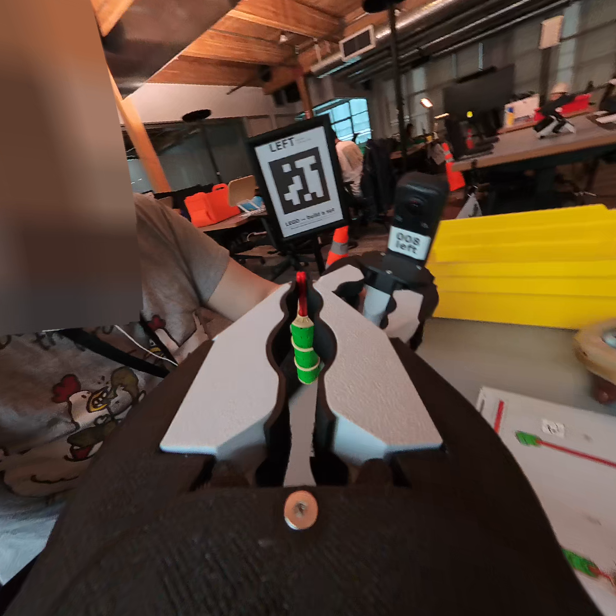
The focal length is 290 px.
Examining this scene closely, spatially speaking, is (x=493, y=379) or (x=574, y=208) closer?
(x=493, y=379)

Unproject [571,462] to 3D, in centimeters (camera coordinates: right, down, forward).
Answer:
(21.5, 12.6, 23.8)

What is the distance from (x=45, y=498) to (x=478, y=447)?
0.44m

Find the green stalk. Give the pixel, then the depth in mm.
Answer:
[305, 354], 184 mm

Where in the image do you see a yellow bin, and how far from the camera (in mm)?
[540,262], 345 mm

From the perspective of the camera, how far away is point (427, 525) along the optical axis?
48mm

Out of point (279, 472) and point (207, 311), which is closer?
point (279, 472)

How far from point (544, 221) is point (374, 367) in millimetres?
568

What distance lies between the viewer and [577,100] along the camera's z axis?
108.54 inches

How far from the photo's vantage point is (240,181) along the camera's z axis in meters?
2.58

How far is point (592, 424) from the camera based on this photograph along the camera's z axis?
26.1cm

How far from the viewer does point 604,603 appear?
0.532 feet

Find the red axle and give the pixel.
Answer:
[301, 297]

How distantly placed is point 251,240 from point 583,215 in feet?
13.37

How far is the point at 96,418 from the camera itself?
0.33 meters

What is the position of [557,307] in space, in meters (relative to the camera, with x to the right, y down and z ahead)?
(0.311, -0.001, 0.365)

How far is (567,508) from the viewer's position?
0.688 ft

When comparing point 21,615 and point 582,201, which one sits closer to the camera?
point 21,615

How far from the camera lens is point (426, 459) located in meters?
0.06

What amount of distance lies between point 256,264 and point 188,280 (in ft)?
10.78
